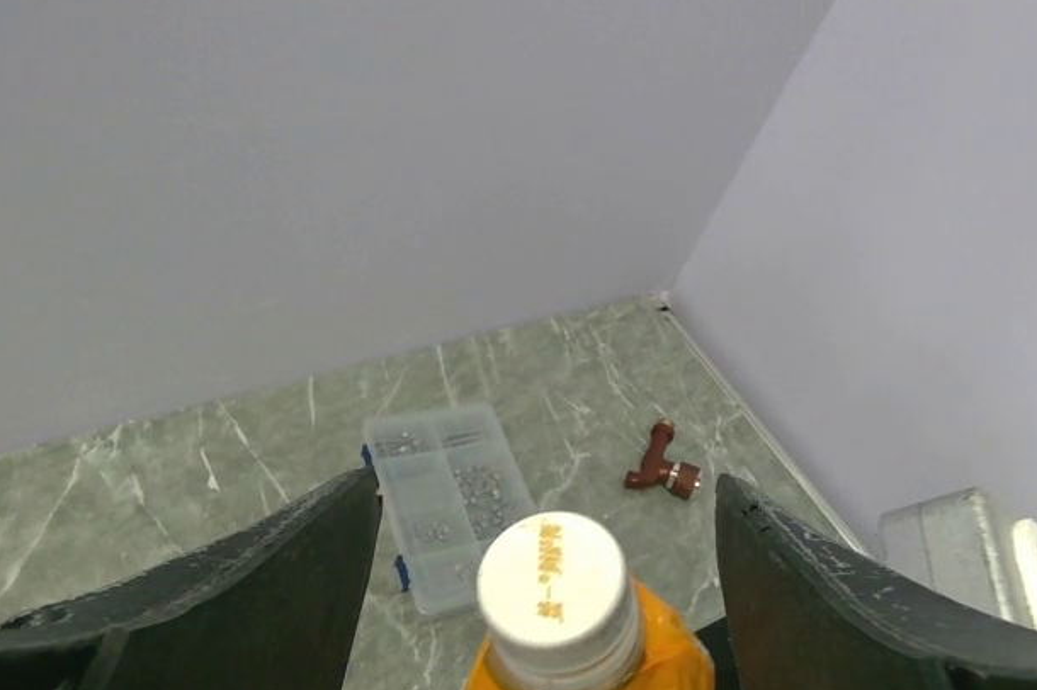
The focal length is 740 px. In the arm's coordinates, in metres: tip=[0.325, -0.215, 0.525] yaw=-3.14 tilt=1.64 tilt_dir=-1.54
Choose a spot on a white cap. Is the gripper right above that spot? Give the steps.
White cap: at (555, 583)
Where the gripper would land: (540, 498)
Offset right in the picture ≈ 0.004 m
Offset up in the picture ≈ -0.018 m
Picture right, in the arm's axes = (cos(yaw), sin(yaw)) = (cos(-3.14), sin(-3.14)) = (-1.000, -0.002)
Picture up, in the arm's axes = (-sin(yaw), cos(yaw)) = (0.002, -1.000)
Move = offset right × picture right + offset up × picture up = 0.004 × (-1.000, -0.002) + (-0.018) × (0.002, -1.000) = (-0.004, 0.018) m
Goal = tip + move = (0.325, -0.215) + (-0.004, 0.018) = (0.321, -0.197) m
Length of the move = √((-0.004)² + 0.018²) = 0.018 m
Lined up (within 0.02 m)? 0.018 < 0.02, so yes
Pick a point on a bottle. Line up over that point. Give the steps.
Bottle: at (590, 682)
Where the gripper would land: (540, 498)
Offset right in the picture ≈ 0.017 m
Offset up in the picture ≈ -0.029 m
Picture right, in the arm's axes = (cos(yaw), sin(yaw)) = (cos(-3.14), sin(-3.14)) = (-1.000, -0.002)
Picture up, in the arm's axes = (-sin(yaw), cos(yaw)) = (0.002, -1.000)
Move = offset right × picture right + offset up × picture up = 0.017 × (-1.000, -0.002) + (-0.029) × (0.002, -1.000) = (-0.017, 0.029) m
Goal = tip + move = (0.325, -0.215) + (-0.017, 0.029) = (0.308, -0.186) m
Length of the move = √((-0.017)² + 0.029²) = 0.034 m
Lined up already (within 0.02 m)? 0.034 ≥ 0.02, so no
